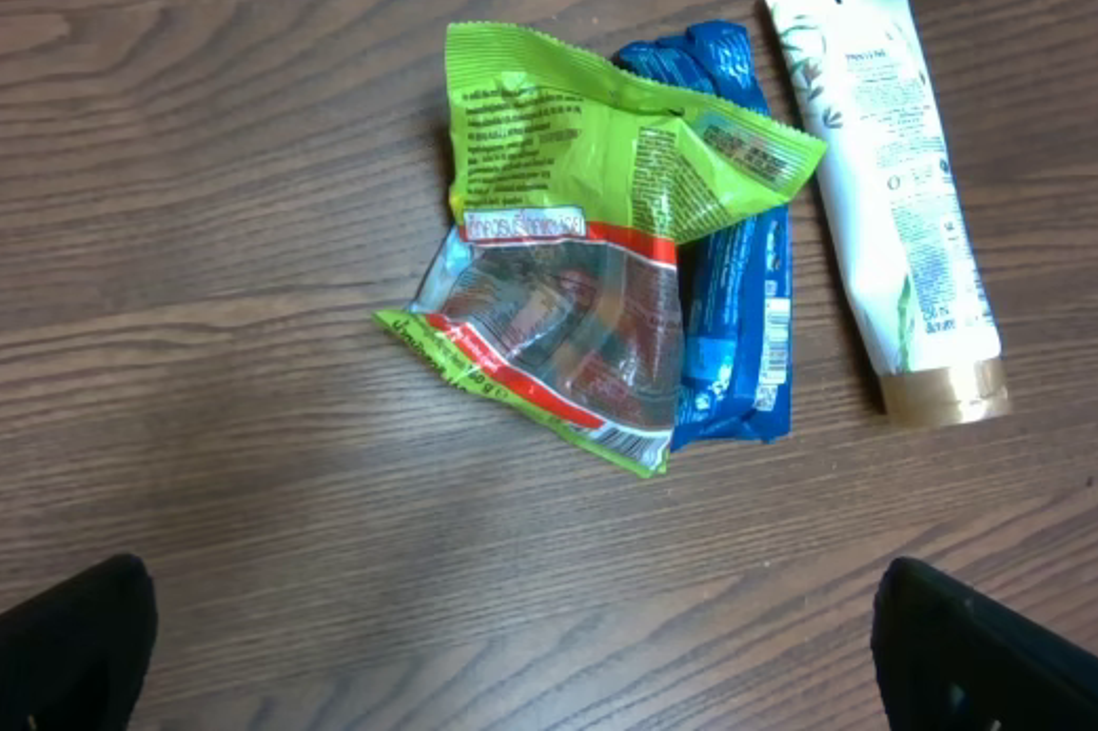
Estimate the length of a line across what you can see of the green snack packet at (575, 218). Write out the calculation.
Actual size ≈ 12.6 cm
Endpoints: (493, 396), (641, 79)
Size in pixels = √((641 - 493)² + (396 - 79)²) = 350 px
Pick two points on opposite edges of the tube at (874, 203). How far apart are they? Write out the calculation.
Actual size ≈ 5.5 cm
Endpoints: (827, 216), (953, 183)
Size in pixels = √((953 - 827)² + (216 - 183)²) = 130 px
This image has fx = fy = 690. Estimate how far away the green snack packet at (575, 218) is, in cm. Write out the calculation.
Distance = focal length × actual size / size in pixels = 690 × 12.6 / 350 = 24.8 cm
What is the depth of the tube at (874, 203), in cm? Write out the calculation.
Distance = focal length × actual size / size in pixels = 690 × 5.5 / 130 = 29.2 cm
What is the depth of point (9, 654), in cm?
6.8
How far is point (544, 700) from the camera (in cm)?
29.6
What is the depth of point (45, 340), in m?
0.265
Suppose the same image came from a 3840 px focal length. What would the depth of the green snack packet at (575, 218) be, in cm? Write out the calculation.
Distance = focal length × actual size / size in pixels = 3840 × 12.6 / 350 = 138.2 cm
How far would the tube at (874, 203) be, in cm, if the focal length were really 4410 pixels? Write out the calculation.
Distance = focal length × actual size / size in pixels = 4410 × 5.5 / 130 = 186.6 cm
